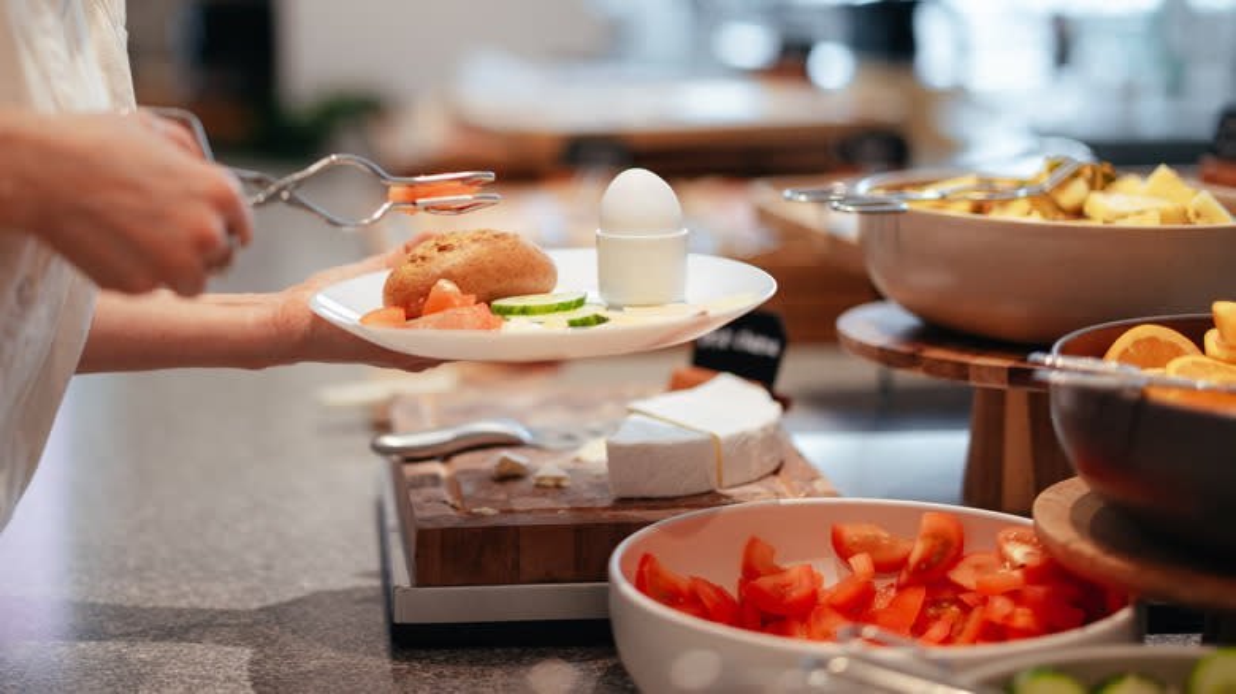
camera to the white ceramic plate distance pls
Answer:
0.92m
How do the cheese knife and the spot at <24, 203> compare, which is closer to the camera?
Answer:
the spot at <24, 203>
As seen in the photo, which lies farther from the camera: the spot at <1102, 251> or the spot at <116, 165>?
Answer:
the spot at <1102, 251>
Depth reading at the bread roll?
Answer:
1.02m
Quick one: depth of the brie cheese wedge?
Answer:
1.09m
